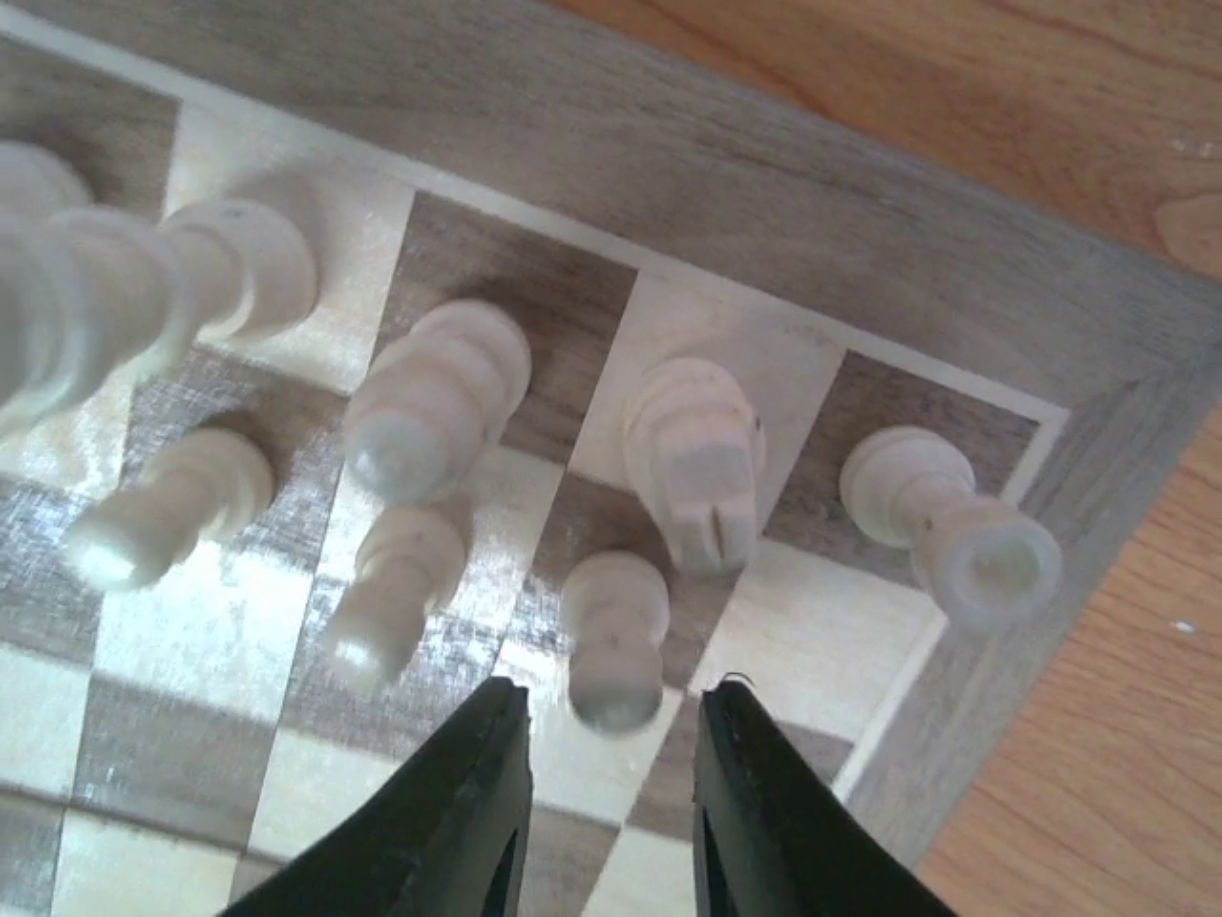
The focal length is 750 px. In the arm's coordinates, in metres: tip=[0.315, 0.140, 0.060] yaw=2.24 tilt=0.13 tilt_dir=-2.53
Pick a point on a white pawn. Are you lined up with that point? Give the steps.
White pawn: pixel (210, 482)
Where the gripper would land: (620, 627)
Offset right in the picture ≈ -0.055 m
Offset up in the picture ≈ 0.028 m
Picture right, in the arm's axes = (cos(yaw), sin(yaw)) = (cos(2.24), sin(2.24)) = (-0.620, 0.784)
Picture up, in the arm's axes = (-sin(yaw), cos(yaw)) = (-0.784, -0.620)
Move = offset right × picture right + offset up × picture up = -0.055 × (-0.620, 0.784) + 0.028 × (-0.784, -0.620) = (0.012, -0.060) m
New position = tip + move = (0.315, 0.140) + (0.012, -0.060) = (0.327, 0.080) m
Length of the move = √(0.012² + (-0.060)²) = 0.061 m
Lined up (within 0.02 m)? 0.061 ≥ 0.02, so no
